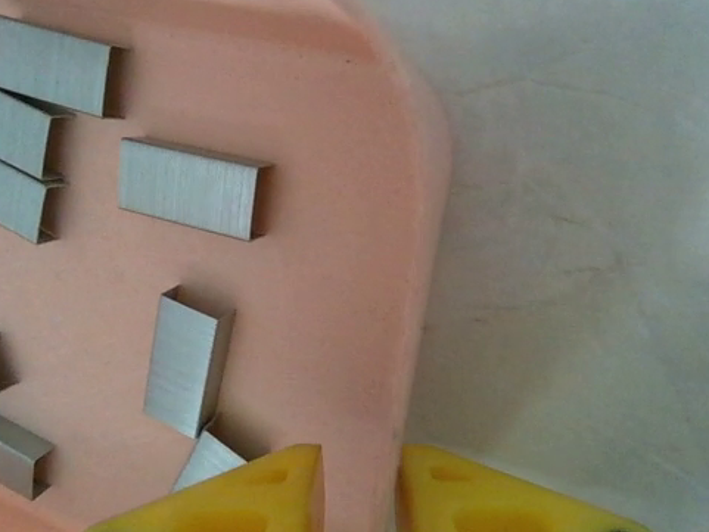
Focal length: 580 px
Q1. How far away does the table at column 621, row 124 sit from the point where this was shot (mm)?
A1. It's about 77 mm away.

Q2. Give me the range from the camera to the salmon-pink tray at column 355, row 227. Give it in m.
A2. The salmon-pink tray at column 355, row 227 sits about 0.091 m away.

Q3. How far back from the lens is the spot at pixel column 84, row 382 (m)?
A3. 0.119 m, roughly.

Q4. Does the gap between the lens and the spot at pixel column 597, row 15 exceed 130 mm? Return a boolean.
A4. False

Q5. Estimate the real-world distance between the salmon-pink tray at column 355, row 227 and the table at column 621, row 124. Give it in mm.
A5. The distance is about 40 mm.

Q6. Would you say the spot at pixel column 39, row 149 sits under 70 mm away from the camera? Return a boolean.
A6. False

